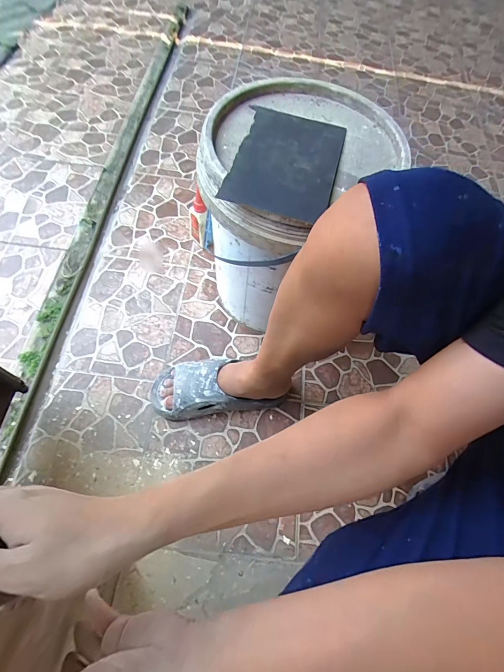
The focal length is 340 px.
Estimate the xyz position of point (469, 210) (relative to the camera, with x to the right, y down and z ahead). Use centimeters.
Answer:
(14.4, -8.3, 22.7)

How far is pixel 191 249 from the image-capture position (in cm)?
86.4

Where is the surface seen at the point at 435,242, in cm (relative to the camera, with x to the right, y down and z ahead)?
(12.1, -6.1, 22.4)

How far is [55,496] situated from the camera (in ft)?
0.791

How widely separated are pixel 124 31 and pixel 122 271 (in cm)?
110.3

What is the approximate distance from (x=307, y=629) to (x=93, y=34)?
1.786 m

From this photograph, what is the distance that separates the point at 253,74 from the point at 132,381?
117.8 centimetres

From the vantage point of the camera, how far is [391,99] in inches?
47.91

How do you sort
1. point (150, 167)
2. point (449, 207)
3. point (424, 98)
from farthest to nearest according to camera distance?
point (424, 98)
point (150, 167)
point (449, 207)

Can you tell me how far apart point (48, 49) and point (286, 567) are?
1.750 metres

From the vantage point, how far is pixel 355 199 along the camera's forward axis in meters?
0.254

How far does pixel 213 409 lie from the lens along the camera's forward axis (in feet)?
2.159

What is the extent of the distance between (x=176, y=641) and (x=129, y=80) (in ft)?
4.783

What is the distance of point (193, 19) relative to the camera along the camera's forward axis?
4.458 ft

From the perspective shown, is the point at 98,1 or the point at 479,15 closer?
the point at 98,1

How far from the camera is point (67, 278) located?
2.658 ft

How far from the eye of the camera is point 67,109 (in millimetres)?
1077

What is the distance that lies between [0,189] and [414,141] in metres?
1.275

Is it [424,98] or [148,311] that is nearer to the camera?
[148,311]

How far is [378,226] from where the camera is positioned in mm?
232

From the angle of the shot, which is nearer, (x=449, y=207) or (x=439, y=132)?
(x=449, y=207)

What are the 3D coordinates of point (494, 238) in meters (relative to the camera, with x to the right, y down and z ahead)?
(0.169, -0.068, 0.238)

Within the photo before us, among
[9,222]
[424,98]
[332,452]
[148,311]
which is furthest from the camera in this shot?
[424,98]
